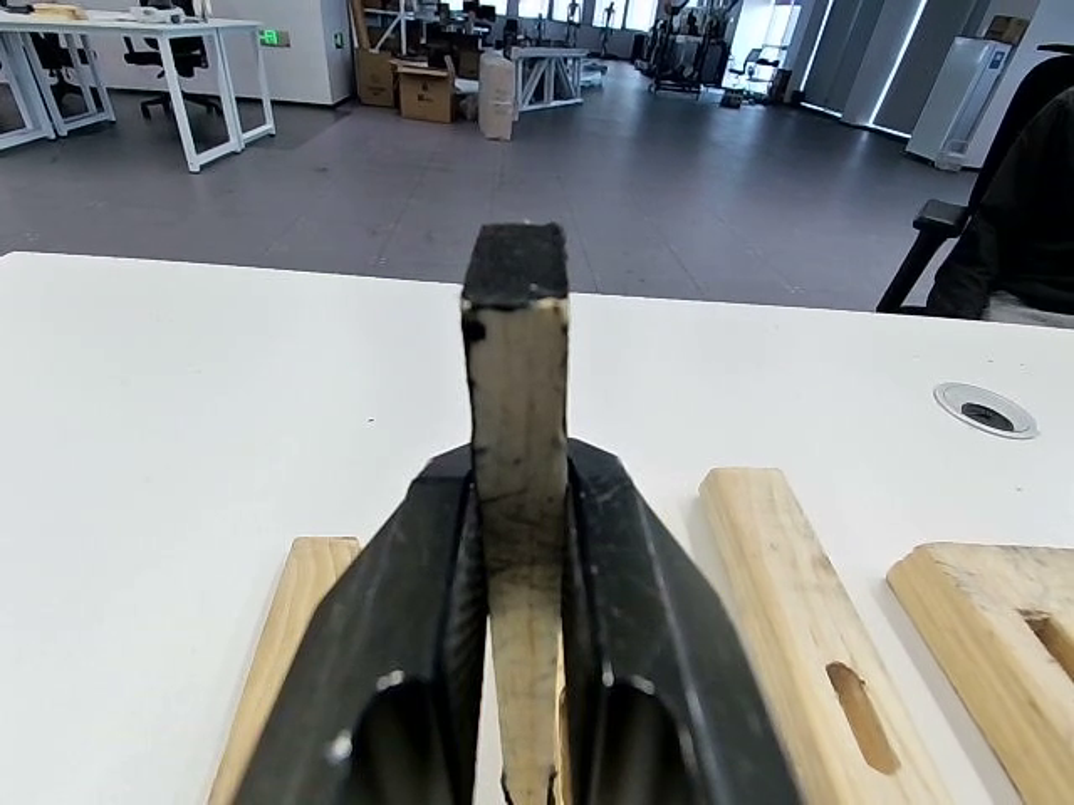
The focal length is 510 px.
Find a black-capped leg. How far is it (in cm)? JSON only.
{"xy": [516, 505], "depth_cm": 6.9}
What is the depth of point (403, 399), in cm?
27.6
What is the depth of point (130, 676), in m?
0.157
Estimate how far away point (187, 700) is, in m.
0.154
